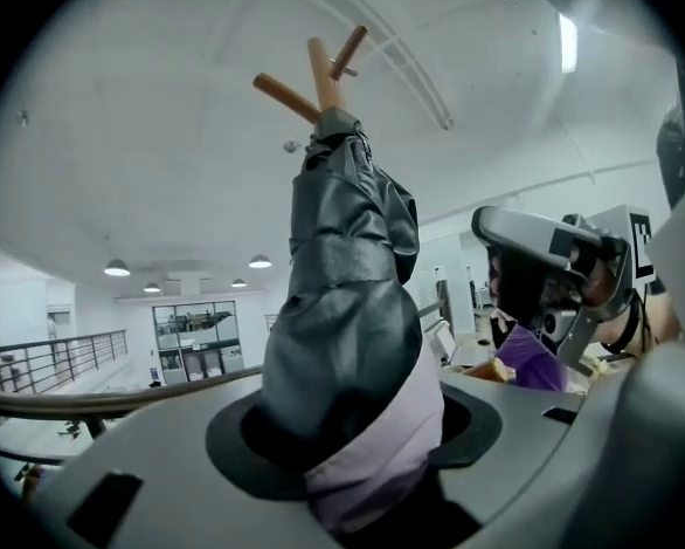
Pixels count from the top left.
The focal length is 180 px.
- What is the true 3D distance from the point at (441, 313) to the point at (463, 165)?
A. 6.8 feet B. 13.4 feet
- A. 6.8 feet
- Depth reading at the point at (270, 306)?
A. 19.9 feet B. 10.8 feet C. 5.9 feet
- A. 19.9 feet
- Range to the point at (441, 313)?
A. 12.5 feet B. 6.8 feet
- B. 6.8 feet
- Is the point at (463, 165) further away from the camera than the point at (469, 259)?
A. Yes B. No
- B. No
